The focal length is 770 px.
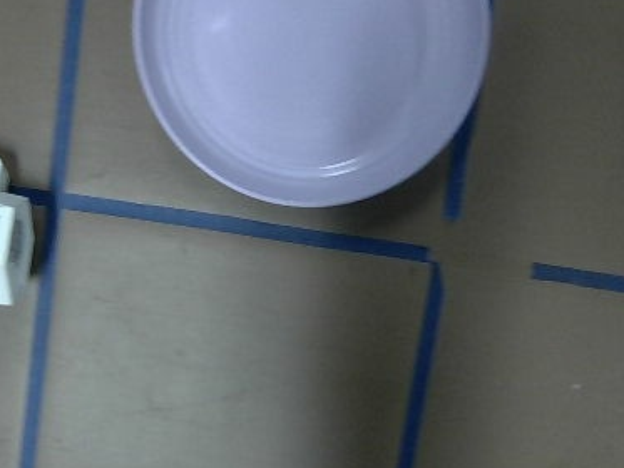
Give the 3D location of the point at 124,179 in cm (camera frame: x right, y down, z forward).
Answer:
(-11.6, -3.4, 47.2)

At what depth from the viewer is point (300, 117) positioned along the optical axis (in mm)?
466

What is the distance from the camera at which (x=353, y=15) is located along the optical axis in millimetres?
459

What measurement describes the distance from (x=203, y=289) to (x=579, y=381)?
24.5cm

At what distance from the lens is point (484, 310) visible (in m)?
0.49

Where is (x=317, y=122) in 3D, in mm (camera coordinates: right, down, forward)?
(3, -67, 467)

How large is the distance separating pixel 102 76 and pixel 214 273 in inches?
5.47

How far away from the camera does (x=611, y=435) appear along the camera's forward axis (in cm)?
50.8

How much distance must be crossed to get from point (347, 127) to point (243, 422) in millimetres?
198

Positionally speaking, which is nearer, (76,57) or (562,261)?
(76,57)

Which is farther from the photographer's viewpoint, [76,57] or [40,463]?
[40,463]

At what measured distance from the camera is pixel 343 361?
492mm

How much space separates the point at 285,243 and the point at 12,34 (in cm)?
20.9

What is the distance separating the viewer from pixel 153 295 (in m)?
0.48

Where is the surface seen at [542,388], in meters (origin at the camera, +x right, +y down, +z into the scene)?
(0.146, 0.098, 0.501)

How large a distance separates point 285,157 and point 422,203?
3.51 inches

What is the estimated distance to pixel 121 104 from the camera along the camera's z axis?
1.529ft

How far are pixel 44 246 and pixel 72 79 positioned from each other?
0.10 meters

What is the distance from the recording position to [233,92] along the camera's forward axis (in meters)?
0.46

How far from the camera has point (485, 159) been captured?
1.569 ft

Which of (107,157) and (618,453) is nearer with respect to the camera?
(107,157)
